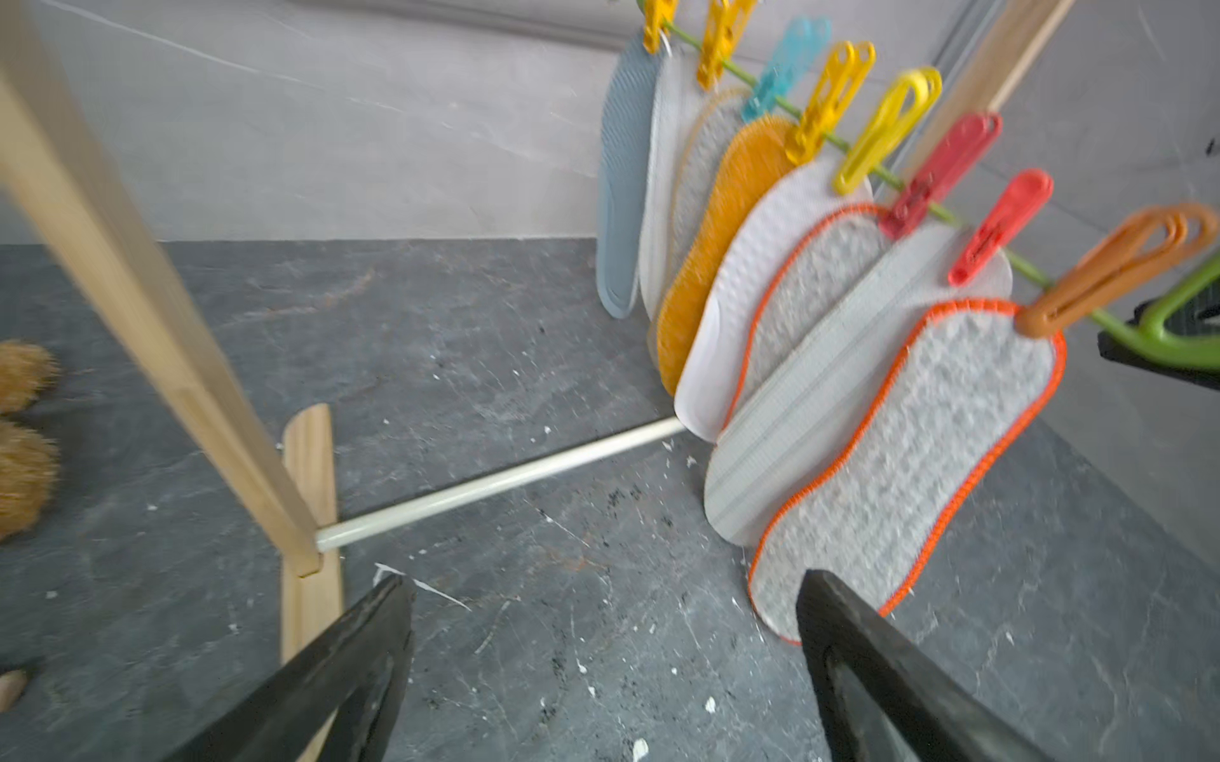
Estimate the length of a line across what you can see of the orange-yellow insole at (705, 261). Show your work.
Real size ≈ 19.7 cm
Edge pixels: (657, 352), (782, 118)
Size in the image = √((782 − 657)² + (352 − 118)²) = 265 px
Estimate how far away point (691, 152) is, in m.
0.307
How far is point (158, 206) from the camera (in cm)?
43.3
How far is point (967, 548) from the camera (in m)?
0.384
